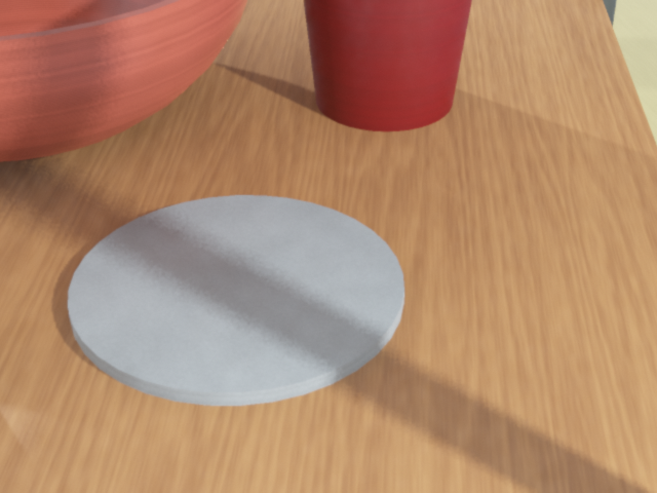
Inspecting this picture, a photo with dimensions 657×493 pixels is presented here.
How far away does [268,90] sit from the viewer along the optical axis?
0.392 meters

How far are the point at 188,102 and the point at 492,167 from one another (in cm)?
11.1

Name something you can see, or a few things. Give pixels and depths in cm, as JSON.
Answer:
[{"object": "coaster", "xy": [236, 300], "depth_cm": 28.0}]

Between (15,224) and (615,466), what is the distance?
0.181 metres

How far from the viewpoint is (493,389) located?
258 millimetres

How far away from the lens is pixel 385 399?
10.05 inches

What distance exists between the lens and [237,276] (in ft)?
0.949

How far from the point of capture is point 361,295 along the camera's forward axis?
28.2cm

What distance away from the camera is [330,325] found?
27.2 cm

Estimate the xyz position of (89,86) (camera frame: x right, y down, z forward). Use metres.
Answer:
(-0.066, -0.044, 0.301)

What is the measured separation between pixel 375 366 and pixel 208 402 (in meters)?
0.041

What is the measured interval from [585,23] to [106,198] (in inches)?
8.58

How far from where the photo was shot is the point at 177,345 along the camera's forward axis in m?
0.265

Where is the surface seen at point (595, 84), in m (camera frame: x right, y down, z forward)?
(0.096, -0.058, 0.395)

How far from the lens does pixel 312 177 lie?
0.341 metres
